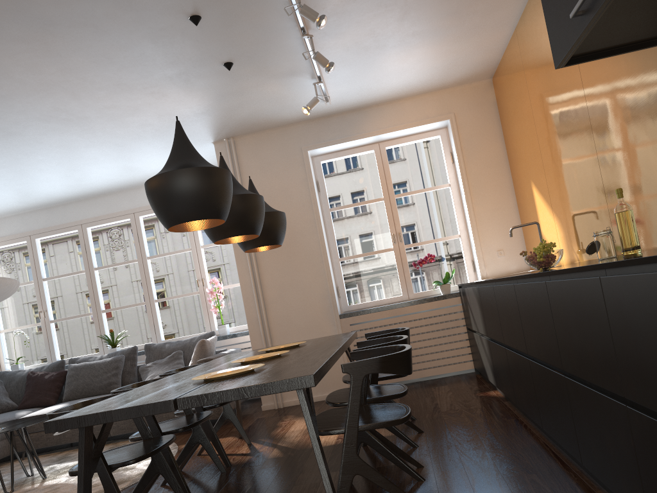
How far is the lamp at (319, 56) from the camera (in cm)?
390.0
